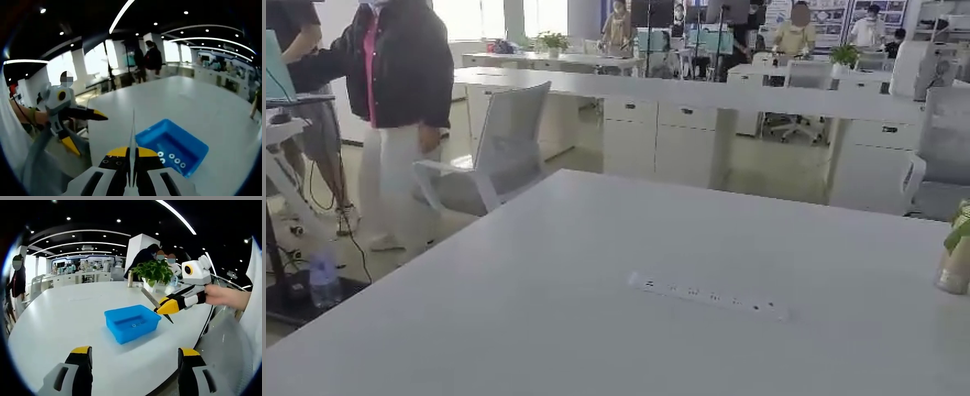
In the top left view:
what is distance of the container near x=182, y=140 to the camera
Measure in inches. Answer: 8.0
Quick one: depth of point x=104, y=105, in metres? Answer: 0.548
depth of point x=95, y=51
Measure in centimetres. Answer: 324.3
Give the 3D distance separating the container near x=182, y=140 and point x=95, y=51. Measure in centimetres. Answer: 439.7
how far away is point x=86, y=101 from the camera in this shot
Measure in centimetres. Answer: 283.2
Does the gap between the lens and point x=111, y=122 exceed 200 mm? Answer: Yep
